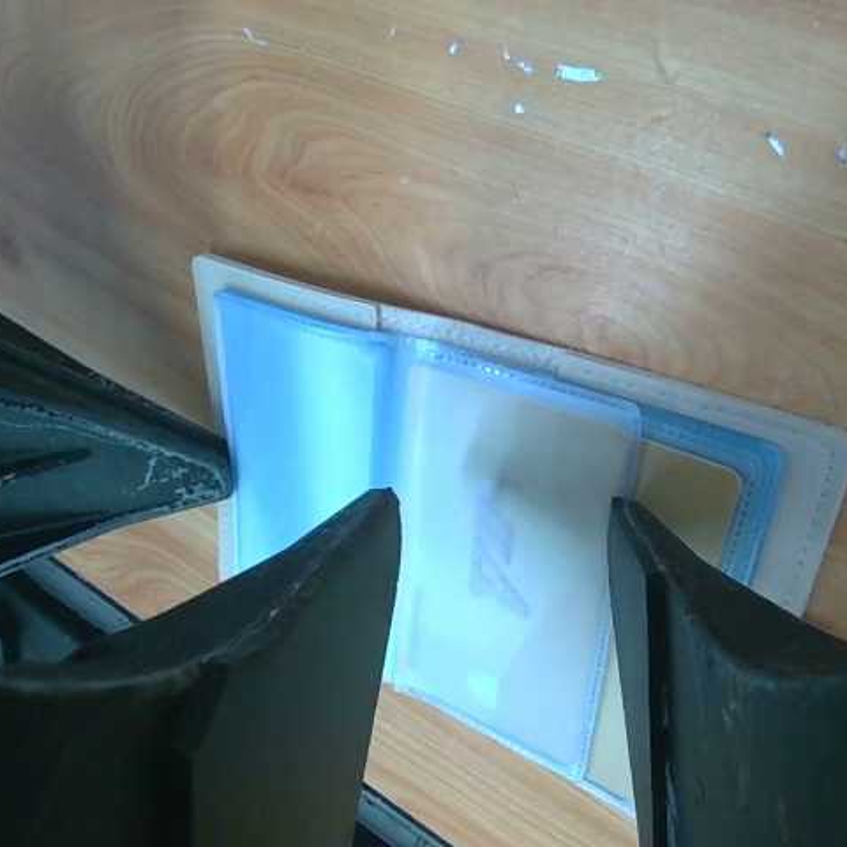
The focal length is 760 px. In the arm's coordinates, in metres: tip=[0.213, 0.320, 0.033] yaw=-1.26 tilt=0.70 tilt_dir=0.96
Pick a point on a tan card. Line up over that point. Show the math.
Tan card: at (690, 503)
Spot straight below the gripper: (540, 479)
Offset right in the picture: about 0.033 m
Offset up in the picture: about 0.000 m
Picture right, in the arm's axes = (cos(yaw), sin(yaw)) = (cos(-1.26), sin(-1.26)) = (0.306, -0.952)
Picture up, in the arm's axes = (-sin(yaw), cos(yaw)) = (0.952, 0.306)
Move = offset right * picture right + offset up * picture up = 0.033 * (0.306, -0.952) + 0.000 * (0.952, 0.306) = (0.010, -0.031) m
Goal = tip + move = (0.213, 0.320) + (0.010, -0.031) = (0.223, 0.289) m
Length of the move = sqrt(0.010^2 + (-0.031)^2) = 0.033 m
Lined up before moving (within 0.02 m)? 0.033 >= 0.02, so no
